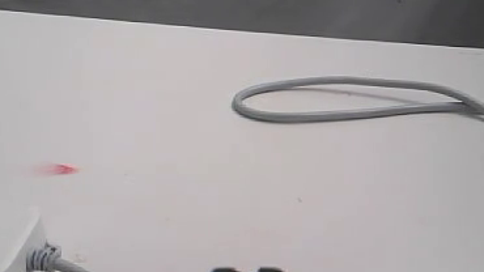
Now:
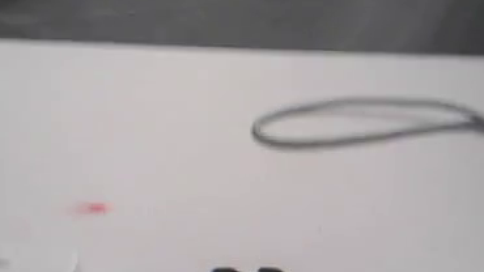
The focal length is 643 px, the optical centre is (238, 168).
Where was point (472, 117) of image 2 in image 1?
[460, 100]
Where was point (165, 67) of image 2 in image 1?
[144, 40]
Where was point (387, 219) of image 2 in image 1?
[369, 191]
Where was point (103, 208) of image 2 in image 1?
[69, 170]
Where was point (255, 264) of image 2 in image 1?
[229, 230]
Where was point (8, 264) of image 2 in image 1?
out of view
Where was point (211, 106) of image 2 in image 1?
[190, 78]
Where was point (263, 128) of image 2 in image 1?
[244, 103]
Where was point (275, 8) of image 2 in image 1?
[260, 2]
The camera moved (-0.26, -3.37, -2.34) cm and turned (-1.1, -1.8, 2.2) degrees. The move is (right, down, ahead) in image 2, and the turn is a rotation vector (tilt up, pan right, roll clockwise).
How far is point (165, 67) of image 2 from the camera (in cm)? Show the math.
Match in image 1: (144, 40)
Lens distortion: small
Corrected for the turn = (144, 40) rotated by (1.1, 1.8, -2.2) degrees = (159, 31)
Shift in y = 31 - 67 = -36 px
Pixels from centre = 31 - 168 = -137 px
Depth = (focal length · move down - pixels from centre · move ahead) / shift = (643 · (-3.37) - (-137) · (-2.34)) / (-36) = (-2166.91 - 320.58) / (-36) = -2487.49 / (-36) = 69.1 cm
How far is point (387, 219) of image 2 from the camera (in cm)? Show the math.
Match in image 1: (369, 191)
Lens distortion: small
Corrected for the turn = (369, 191) rotated by (1.1, 1.8, -2.2) degrees = (391, 173)
Shift in y = 173 - 219 = -46 px
Pixels from centre = 173 - 168 = 5 px
Depth = (focal length · move down - pixels from centre · move ahead) / shift = (643 · (-3.37) - 5 · (-2.34)) / (-46) = (-2166.91 - (-11.7)) / (-46) = -2155.21 / (-46) = 46.9 cm
